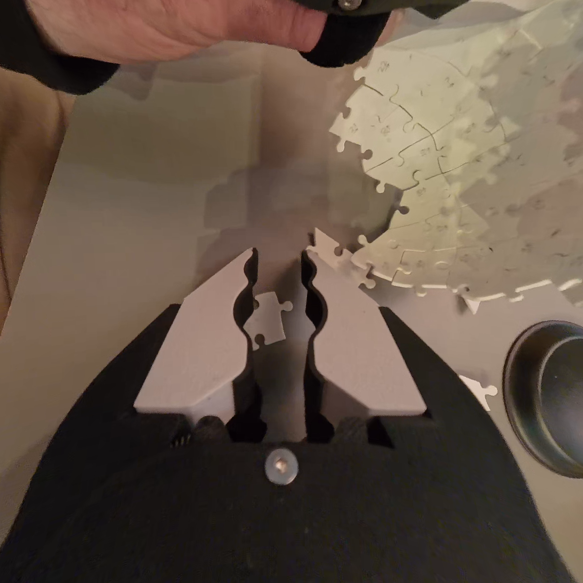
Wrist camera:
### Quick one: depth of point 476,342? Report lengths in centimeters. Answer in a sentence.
In this image, the depth of point 476,342 is roughly 17.5 cm.

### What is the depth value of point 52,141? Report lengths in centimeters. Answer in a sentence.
The distance from the camera to point 52,141 is 15.3 cm.

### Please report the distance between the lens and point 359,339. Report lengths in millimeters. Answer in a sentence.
Point 359,339 lies at roughly 83 mm from the camera.

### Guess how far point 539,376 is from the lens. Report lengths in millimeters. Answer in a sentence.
In camera coordinates, point 539,376 has a depth of 166 mm.

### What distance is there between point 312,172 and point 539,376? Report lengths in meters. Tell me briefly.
Straight-line distance, point 312,172 to point 539,376: 0.179 m.

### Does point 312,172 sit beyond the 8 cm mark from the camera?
yes

